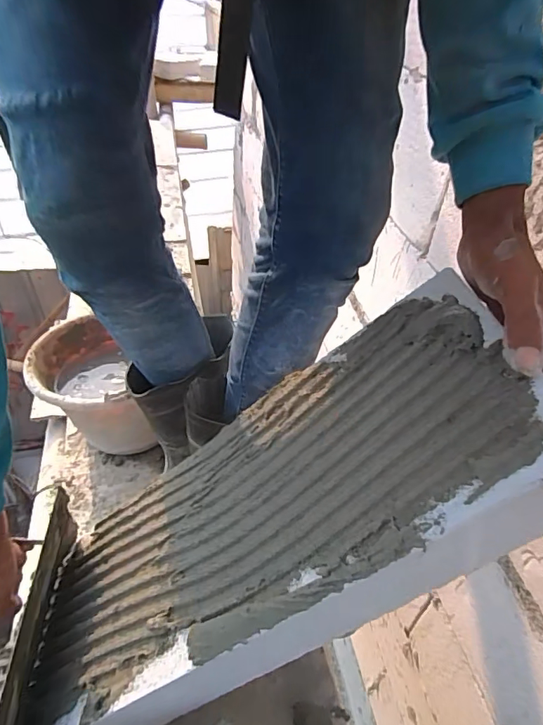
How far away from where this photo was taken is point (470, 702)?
0.642 m

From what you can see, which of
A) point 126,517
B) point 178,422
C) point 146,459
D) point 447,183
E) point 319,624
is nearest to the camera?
point 319,624

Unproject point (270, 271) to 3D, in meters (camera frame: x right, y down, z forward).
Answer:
(0.000, -0.083, 0.453)

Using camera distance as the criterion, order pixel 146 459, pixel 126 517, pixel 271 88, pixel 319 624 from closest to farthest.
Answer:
pixel 319 624, pixel 271 88, pixel 126 517, pixel 146 459

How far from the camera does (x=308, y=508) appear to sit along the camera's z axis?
0.337 metres

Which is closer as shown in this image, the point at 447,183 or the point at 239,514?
the point at 239,514

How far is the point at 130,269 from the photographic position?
0.431 meters

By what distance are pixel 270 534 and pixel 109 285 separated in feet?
0.846

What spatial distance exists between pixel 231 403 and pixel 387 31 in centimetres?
36.9

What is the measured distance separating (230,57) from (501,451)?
1.220 feet

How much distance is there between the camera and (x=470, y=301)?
0.343 metres

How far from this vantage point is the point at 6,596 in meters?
0.430

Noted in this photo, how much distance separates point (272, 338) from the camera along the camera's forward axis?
1.575ft

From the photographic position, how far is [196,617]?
35.3 cm

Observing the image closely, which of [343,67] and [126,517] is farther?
[126,517]

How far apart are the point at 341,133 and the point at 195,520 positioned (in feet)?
1.132

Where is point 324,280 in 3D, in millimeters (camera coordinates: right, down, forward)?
(49, -72, 434)

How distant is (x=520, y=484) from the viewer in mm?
251

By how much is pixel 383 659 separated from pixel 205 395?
821mm

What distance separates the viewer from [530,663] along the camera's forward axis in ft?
1.677

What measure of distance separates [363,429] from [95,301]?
10.83 inches

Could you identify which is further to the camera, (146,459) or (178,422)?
(146,459)

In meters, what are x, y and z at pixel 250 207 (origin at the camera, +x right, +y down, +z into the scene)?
(-0.080, -0.635, 2.049)
